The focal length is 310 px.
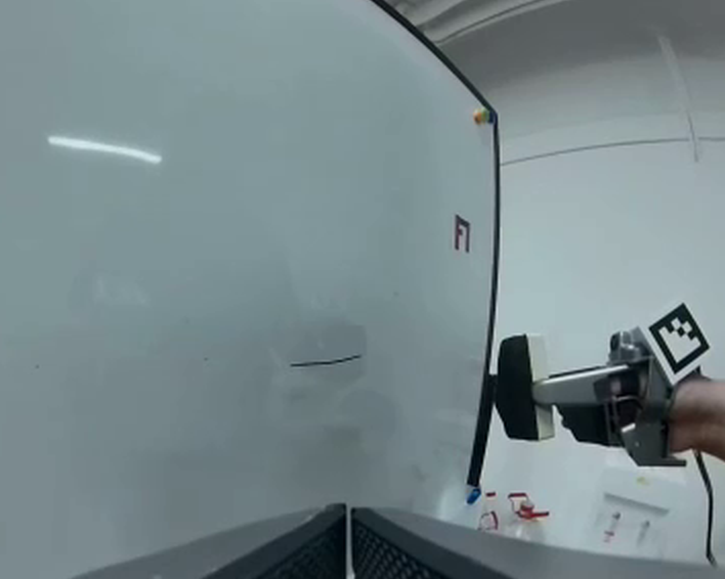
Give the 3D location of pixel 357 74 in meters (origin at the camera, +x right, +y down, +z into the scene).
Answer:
(-0.003, -0.277, 0.374)

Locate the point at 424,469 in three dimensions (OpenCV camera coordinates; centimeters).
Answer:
(10.9, 29.3, 45.0)

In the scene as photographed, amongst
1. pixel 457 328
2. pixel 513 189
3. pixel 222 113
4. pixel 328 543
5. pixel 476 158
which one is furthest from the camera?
pixel 513 189

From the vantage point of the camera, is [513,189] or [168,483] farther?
[513,189]

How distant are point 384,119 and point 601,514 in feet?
4.44

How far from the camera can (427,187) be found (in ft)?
1.52

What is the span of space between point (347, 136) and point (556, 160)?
1594mm

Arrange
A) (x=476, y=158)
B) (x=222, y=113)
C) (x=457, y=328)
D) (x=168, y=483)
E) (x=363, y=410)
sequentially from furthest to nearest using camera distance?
(x=476, y=158) > (x=457, y=328) > (x=363, y=410) > (x=222, y=113) > (x=168, y=483)

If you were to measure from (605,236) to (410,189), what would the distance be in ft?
4.42

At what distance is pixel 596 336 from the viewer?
122.0 cm

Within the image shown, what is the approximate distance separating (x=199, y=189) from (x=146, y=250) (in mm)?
68

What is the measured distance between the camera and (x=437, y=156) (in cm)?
48.8

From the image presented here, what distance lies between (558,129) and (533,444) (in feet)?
5.28

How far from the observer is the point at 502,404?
316mm

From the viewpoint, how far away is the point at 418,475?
43.8cm

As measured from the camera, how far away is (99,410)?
170mm

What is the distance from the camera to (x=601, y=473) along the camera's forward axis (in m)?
0.82

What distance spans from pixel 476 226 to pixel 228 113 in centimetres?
45.0

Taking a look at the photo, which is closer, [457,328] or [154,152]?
[154,152]

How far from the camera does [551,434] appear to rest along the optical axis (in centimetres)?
26.7

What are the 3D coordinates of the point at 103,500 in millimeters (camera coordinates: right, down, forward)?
(-203, 155, 156)

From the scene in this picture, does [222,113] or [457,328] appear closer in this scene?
[222,113]

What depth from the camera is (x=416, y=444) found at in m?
0.43
